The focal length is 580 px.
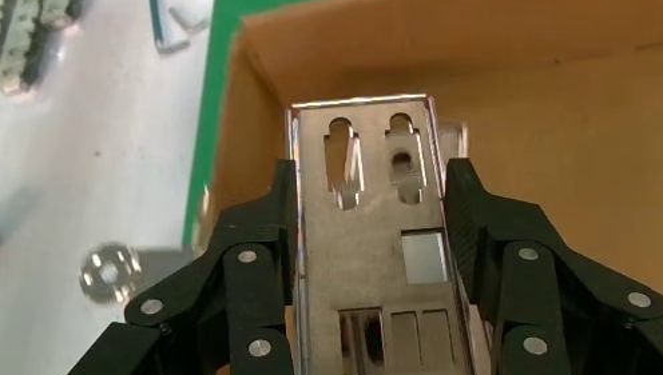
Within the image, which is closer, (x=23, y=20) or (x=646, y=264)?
(x=646, y=264)

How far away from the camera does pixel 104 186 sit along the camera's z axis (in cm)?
42.8

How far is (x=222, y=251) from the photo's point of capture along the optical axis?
124 mm

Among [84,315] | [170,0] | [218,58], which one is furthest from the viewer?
[170,0]

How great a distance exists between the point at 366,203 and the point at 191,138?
0.285 meters

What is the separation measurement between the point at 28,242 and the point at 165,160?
0.389 feet

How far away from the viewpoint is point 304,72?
0.792ft

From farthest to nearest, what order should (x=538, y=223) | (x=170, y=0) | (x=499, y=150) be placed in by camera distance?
(x=170, y=0) > (x=499, y=150) > (x=538, y=223)

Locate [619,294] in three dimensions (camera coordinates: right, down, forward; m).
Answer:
(0.054, 0.020, 0.108)

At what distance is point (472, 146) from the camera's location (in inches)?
9.05

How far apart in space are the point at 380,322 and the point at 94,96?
1.307ft

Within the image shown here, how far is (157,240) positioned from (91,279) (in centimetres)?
5.1

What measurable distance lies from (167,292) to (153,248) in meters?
0.292

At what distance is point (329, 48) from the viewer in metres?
0.228

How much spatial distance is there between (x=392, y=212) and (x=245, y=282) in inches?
2.33

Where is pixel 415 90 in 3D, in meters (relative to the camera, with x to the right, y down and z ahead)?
(0.036, -0.042, 0.249)

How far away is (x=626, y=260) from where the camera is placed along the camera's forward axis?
0.642 feet

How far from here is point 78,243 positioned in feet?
1.355

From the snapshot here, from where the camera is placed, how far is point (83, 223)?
41.9cm

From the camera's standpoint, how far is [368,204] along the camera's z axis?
0.161 meters

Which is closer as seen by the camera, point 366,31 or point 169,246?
point 366,31

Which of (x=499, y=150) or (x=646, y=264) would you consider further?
(x=499, y=150)

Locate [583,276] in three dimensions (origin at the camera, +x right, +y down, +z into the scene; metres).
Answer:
(0.049, 0.017, 0.114)
